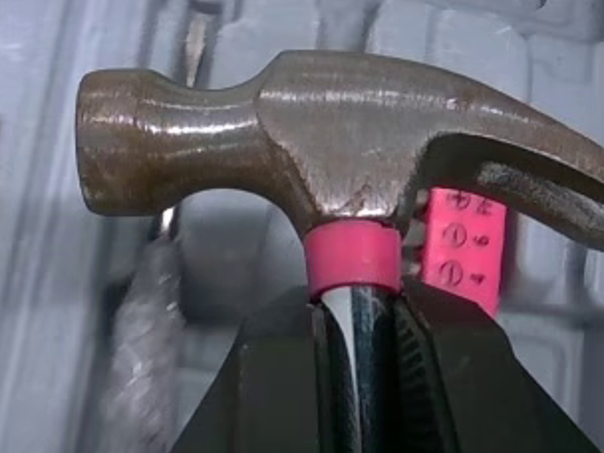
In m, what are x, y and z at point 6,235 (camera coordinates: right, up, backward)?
(-0.055, -0.002, -0.145)

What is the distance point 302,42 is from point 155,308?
0.061 m

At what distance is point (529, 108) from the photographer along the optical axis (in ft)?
0.343

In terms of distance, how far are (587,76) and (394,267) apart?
90mm

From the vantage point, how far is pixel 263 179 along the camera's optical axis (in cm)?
10.1

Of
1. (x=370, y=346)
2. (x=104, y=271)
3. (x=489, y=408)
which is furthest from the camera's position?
(x=104, y=271)

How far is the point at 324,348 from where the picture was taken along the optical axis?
8.5 cm

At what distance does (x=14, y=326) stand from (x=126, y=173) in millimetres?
56

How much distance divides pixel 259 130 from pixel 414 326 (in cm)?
3.3

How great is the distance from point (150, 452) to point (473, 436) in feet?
0.276

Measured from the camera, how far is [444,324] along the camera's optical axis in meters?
0.080

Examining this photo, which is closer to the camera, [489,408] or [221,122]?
[489,408]

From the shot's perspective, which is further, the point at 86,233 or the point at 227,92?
the point at 86,233

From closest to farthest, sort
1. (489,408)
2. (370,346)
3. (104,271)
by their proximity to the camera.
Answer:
1. (489,408)
2. (370,346)
3. (104,271)

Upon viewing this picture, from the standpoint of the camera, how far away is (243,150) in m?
0.099

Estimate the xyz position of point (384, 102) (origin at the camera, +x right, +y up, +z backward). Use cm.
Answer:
(1.1, 1.6, -10.1)

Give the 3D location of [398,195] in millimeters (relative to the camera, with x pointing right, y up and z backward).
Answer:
(12, 4, -98)

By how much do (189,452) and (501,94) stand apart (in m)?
0.064

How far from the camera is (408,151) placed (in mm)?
99

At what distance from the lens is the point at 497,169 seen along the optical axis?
0.107 m

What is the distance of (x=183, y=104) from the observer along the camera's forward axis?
10.2 cm

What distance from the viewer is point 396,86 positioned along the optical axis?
10.2 centimetres

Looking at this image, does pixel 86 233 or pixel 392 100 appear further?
pixel 86 233
